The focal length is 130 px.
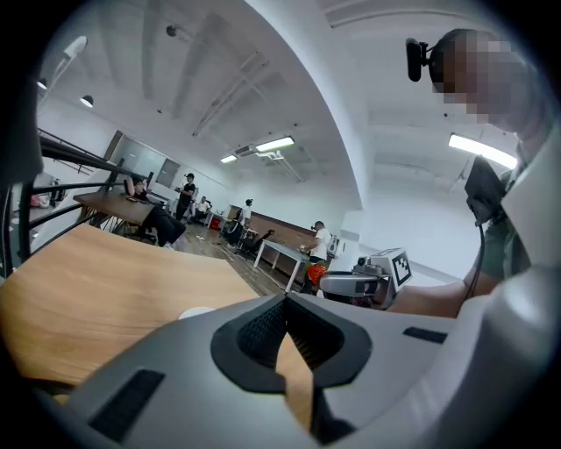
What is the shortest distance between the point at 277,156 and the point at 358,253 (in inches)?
111.52

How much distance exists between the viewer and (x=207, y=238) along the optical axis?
370.9cm

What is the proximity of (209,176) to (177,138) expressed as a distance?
2.16m

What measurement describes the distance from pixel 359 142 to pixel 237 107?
9.635ft

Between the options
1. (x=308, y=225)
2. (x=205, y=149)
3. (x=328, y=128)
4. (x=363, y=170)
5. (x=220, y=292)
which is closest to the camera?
(x=220, y=292)

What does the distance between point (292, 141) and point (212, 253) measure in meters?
3.02

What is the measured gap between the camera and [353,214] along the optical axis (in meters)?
2.51

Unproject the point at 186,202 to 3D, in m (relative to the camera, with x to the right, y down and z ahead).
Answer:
(-2.488, -0.612, 2.939)

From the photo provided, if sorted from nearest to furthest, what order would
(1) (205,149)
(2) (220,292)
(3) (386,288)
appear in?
1. (3) (386,288)
2. (2) (220,292)
3. (1) (205,149)

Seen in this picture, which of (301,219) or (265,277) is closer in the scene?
(265,277)

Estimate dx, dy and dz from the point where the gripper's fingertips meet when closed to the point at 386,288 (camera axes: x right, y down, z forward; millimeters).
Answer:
(170, 56, 73)

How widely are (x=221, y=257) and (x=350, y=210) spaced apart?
3060 millimetres

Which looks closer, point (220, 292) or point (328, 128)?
point (220, 292)

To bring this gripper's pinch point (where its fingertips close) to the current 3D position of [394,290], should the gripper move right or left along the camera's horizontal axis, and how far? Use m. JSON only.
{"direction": "right", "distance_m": 0.187}

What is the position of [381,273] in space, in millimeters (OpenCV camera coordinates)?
(178, 86, 200)

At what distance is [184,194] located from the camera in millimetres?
2767

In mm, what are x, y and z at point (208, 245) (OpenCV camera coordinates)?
(-1976, 530, 3206)

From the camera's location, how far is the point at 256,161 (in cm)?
441.1

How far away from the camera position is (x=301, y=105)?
1.96 metres

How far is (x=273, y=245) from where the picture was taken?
3.00m

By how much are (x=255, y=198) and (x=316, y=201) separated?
2.49 meters

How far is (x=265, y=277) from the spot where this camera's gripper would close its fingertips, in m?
2.94

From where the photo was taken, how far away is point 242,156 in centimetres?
368.2

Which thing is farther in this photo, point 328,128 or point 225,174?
point 225,174

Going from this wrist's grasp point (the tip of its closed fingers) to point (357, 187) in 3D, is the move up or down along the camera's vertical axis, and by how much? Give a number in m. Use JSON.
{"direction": "up", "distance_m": 0.629}

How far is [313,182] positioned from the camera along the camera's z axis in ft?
11.90

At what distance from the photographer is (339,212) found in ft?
9.82
